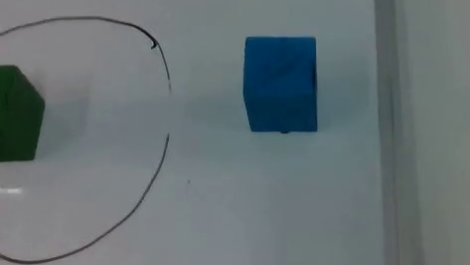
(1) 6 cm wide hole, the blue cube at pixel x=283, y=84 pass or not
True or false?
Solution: true
